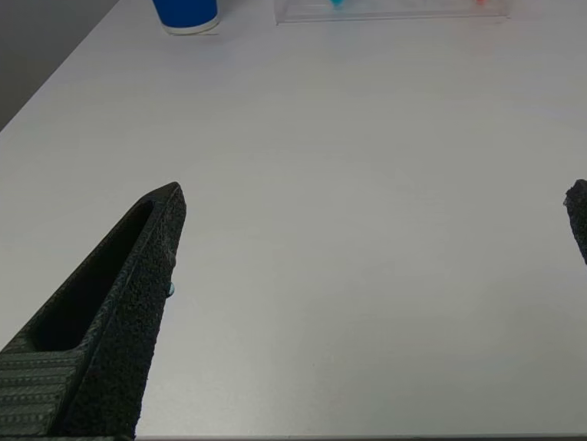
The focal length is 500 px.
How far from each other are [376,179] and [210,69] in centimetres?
21.3

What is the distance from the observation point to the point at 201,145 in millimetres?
368

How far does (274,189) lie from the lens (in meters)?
0.324

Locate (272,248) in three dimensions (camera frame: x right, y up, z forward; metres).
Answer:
(-0.011, -0.016, 0.288)

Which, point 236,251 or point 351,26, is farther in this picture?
point 351,26

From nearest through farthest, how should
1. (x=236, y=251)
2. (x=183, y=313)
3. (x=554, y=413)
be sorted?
(x=554, y=413), (x=183, y=313), (x=236, y=251)

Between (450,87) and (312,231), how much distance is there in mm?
189

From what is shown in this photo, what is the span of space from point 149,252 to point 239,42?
1.392 feet

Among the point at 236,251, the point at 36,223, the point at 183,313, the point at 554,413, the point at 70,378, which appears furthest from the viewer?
the point at 36,223

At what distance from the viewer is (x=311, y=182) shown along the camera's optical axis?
32.4 cm

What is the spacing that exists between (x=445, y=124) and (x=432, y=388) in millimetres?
206

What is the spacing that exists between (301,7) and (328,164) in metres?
0.258

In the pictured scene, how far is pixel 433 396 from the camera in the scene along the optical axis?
0.705ft

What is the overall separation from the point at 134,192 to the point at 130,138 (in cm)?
6.5

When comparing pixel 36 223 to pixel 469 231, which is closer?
pixel 469 231

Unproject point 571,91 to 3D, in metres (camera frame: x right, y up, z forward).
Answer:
(0.219, 0.101, 0.367)

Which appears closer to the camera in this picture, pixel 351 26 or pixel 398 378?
pixel 398 378

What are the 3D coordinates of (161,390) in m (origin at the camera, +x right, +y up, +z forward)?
(-0.060, -0.078, 0.236)

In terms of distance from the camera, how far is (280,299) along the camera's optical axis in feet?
0.862

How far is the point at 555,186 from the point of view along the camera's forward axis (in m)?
0.297

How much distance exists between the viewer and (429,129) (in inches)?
13.85

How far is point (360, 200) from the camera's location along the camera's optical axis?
0.307 metres

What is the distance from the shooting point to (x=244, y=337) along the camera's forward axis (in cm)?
24.9
